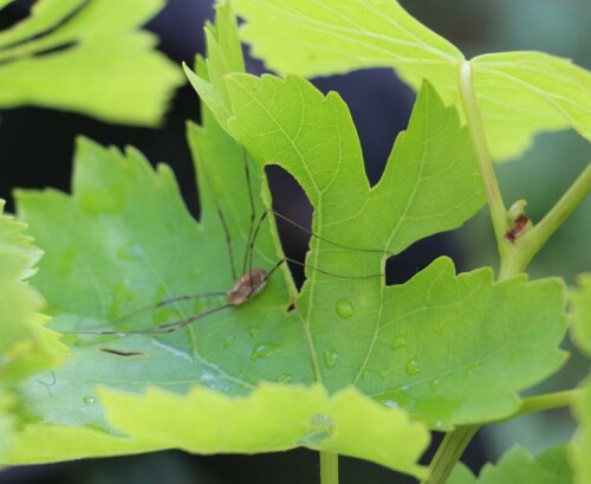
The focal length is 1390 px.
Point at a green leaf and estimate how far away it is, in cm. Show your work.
Location: (335, 299)
Opposite edges: (37, 276), (562, 285)
Size in pixels = √((562 - 37)² + (285 - 276)²) = 525 px
True size ≈ 13.4 cm
Depth = focal length · true size / size in pixels = 1390 · 13.4 / 525 = 35.5 cm
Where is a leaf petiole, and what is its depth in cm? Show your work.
Location: (481, 153)
Opposite edges: (462, 63), (502, 255)
Size in pixels = √((502 - 462)² + (255 - 63)²) = 196 px
True size ≈ 4.9 cm
Depth = focal length · true size / size in pixels = 1390 · 4.9 / 196 = 34.8 cm
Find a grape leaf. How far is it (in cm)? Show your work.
Location: (273, 424)
Opposite edges: (108, 410), (427, 436)
Size in pixels = √((427 - 108)² + (436 - 410)²) = 320 px
True size ≈ 6.4 cm
Depth = focal length · true size / size in pixels = 1390 · 6.4 / 320 = 27.8 cm
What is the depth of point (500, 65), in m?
0.36
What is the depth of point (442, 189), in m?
0.35
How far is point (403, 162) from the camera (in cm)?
35.2
